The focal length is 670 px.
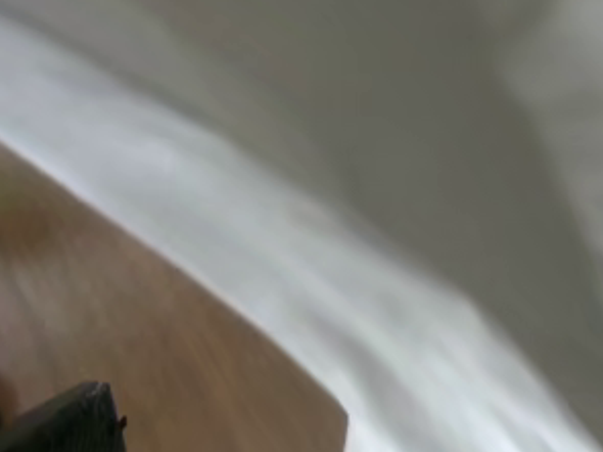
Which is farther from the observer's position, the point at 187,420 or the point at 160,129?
the point at 187,420

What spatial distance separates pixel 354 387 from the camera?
258mm

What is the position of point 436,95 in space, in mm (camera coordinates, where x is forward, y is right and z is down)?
(223, 47, -45)

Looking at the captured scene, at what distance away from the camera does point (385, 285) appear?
0.803ft

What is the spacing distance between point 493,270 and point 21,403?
0.272 metres

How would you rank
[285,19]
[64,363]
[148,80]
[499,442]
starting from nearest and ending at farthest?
[499,442] → [285,19] → [148,80] → [64,363]

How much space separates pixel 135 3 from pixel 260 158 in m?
0.086

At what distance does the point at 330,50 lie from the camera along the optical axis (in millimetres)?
246

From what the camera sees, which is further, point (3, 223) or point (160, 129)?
point (3, 223)

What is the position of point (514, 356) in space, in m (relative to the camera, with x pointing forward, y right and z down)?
(0.219, 0.072, 0.044)

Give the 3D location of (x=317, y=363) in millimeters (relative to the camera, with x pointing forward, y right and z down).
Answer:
(267, 8, 53)

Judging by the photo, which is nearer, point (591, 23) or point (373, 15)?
point (591, 23)

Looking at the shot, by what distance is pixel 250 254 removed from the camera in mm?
281

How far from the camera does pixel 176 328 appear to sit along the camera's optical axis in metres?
0.310

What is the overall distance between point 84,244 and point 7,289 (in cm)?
6.6

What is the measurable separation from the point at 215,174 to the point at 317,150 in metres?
0.049

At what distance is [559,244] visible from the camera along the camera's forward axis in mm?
205

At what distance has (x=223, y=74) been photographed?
0.889ft

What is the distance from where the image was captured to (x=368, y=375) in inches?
9.98

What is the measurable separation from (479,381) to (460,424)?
0.017 m

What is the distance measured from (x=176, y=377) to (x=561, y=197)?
0.190 meters

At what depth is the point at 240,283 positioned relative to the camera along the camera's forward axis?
0.937 ft

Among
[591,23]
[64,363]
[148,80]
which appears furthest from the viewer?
[64,363]
